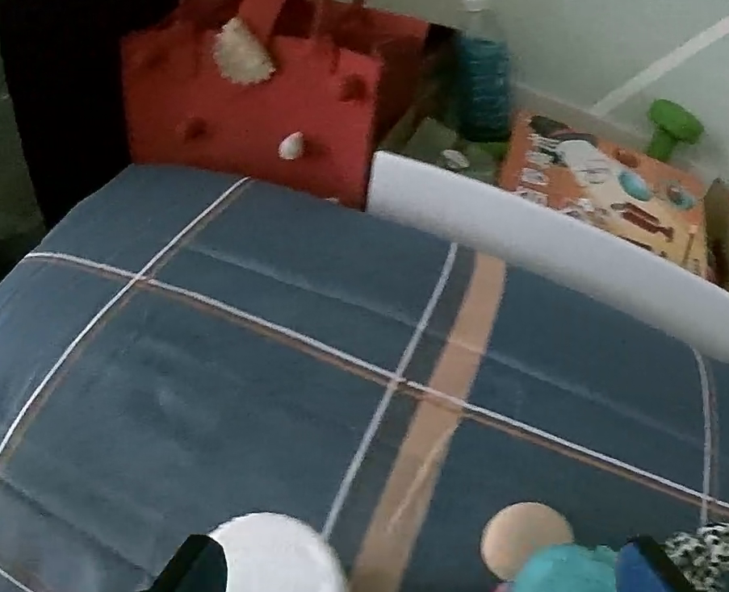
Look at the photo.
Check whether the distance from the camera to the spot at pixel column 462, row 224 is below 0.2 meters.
no
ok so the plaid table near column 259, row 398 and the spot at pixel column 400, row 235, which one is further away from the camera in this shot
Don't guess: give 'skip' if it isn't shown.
spot at pixel column 400, row 235
